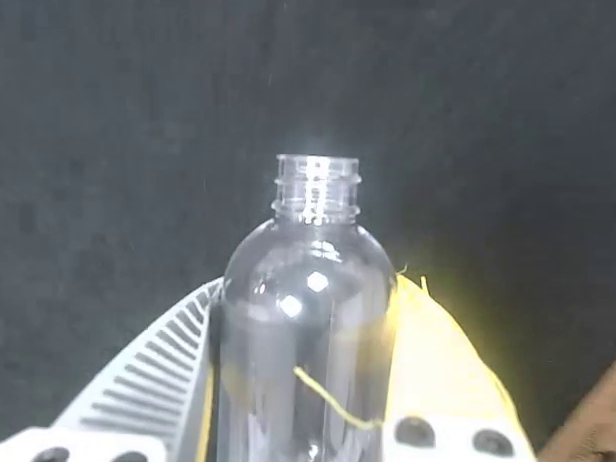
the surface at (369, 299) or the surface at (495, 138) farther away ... surface at (495, 138)
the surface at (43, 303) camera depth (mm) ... 186
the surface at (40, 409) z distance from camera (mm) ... 190
